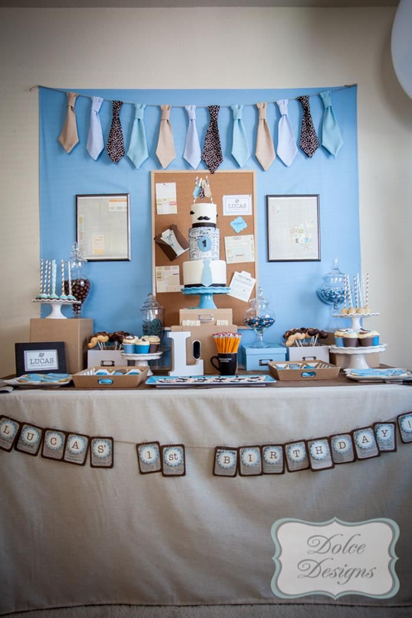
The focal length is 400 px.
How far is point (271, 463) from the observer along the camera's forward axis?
55.5 inches

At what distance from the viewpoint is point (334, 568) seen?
1381 millimetres

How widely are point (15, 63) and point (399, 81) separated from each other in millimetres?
2052

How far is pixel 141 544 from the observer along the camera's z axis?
1.40 meters

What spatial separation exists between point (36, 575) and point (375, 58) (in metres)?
2.89

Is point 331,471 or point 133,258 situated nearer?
point 331,471

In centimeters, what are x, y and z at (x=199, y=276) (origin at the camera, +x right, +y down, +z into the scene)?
(-3, -15, 187)

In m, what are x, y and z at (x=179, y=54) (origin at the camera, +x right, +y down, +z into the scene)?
(-0.14, -1.39, 2.20)

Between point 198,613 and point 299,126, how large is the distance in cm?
226

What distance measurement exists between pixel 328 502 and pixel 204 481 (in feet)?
1.45

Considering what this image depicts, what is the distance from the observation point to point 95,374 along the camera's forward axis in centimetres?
156

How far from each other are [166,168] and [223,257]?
1.89 ft

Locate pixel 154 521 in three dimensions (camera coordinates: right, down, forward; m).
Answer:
(-0.18, 0.74, 1.40)

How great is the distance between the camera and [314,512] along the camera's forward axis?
141 cm

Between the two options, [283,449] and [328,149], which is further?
[328,149]

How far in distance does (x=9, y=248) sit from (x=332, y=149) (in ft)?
6.01

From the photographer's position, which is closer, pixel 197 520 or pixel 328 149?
pixel 197 520

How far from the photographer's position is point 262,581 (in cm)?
139

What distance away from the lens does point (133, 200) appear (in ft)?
7.21

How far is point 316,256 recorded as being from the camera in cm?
220

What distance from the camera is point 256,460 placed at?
4.63 feet
